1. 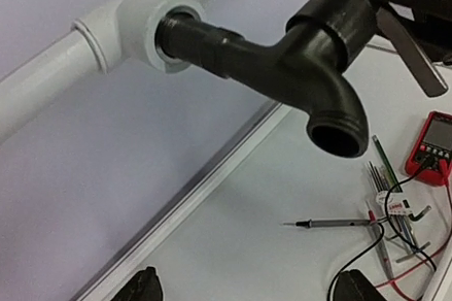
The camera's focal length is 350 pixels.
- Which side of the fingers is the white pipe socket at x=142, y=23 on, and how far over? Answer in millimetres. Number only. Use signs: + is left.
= 48
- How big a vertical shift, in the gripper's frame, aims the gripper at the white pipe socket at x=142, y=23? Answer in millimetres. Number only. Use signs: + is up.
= 59
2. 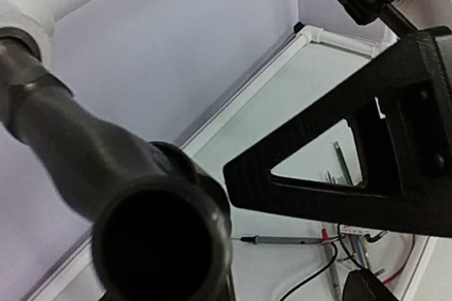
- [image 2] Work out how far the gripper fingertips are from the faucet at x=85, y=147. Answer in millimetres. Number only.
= 64
